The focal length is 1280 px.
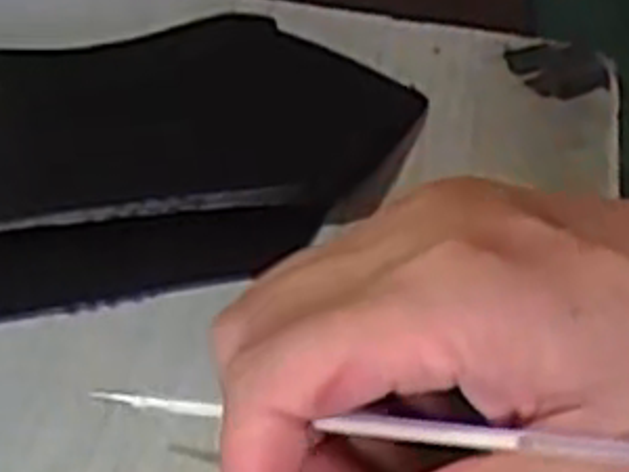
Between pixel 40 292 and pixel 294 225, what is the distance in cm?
6.9

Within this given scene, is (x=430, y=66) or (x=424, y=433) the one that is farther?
(x=430, y=66)

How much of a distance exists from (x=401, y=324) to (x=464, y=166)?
143mm

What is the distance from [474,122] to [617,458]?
0.522 feet

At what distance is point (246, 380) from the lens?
24.6 cm

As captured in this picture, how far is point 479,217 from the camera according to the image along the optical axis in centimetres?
25.6

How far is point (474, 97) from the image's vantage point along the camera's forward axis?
0.391 m

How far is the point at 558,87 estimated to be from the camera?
39.7cm

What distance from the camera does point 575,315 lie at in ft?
0.790

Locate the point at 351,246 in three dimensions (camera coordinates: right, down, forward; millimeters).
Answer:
(8, 2, 264)

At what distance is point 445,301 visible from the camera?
0.783 feet

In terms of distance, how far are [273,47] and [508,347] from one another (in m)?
0.178

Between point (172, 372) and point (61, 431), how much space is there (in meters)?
0.030

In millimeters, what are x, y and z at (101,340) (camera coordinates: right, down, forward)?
(-53, 26, 319)

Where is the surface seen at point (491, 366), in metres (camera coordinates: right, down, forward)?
(0.033, 0.024, 0.239)

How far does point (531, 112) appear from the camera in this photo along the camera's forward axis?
0.390 meters

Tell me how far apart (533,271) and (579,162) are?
0.136m

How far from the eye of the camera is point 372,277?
25.5 centimetres

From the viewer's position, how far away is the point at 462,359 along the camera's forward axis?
9.39 inches

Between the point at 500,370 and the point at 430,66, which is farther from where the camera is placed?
the point at 430,66
